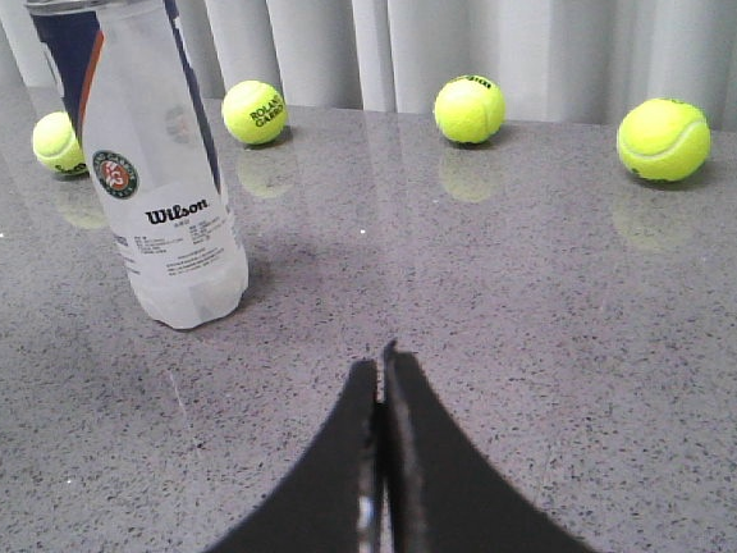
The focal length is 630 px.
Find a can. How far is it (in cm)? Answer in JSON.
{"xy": [111, 37], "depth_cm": 31.3}
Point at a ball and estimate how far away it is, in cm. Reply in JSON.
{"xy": [663, 137], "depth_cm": 48.4}
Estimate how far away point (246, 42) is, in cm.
81.3
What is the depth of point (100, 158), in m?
0.348
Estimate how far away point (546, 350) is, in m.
0.362
